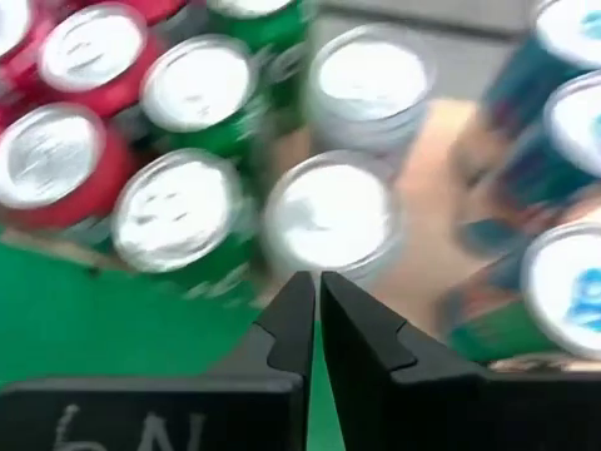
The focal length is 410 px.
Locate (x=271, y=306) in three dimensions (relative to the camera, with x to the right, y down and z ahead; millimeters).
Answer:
(-6, 16, 82)

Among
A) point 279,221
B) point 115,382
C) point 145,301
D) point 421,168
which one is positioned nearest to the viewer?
point 115,382

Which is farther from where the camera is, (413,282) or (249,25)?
(413,282)

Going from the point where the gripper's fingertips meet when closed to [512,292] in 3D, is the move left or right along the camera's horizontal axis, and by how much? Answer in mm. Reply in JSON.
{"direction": "right", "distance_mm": 82}

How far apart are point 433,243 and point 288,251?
0.159 m

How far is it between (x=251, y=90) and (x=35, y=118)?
11.0cm

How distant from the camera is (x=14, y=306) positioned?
44.0 cm

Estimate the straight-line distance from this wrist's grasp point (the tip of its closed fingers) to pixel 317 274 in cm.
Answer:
6.1

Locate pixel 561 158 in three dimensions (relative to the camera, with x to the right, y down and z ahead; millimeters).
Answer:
(111, -29, 176)

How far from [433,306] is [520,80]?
0.490 feet

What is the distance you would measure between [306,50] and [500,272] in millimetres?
164

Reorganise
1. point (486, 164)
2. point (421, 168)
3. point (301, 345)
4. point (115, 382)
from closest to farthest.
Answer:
point (115, 382), point (301, 345), point (486, 164), point (421, 168)

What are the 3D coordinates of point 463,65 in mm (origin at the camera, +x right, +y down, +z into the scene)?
(609, -597, 1528)

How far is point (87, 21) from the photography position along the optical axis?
0.711 ft

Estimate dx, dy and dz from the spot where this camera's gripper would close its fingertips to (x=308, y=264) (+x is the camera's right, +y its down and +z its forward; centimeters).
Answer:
(-0.3, -0.1, 6.1)

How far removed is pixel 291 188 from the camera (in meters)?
0.181

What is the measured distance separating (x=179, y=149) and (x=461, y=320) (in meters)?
0.185

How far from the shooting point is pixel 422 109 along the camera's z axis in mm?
203

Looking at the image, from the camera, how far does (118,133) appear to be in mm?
218

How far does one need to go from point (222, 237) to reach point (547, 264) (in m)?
0.130

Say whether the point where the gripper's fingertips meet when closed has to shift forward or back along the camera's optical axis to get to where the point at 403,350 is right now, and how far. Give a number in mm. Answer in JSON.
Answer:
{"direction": "back", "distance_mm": 44}

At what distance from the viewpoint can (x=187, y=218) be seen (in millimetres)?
175

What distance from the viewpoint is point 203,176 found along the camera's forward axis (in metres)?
0.183

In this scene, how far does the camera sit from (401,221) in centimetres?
18.0

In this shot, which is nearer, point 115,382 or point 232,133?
point 115,382

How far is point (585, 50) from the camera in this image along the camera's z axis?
187mm

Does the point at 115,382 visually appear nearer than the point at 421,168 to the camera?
Yes
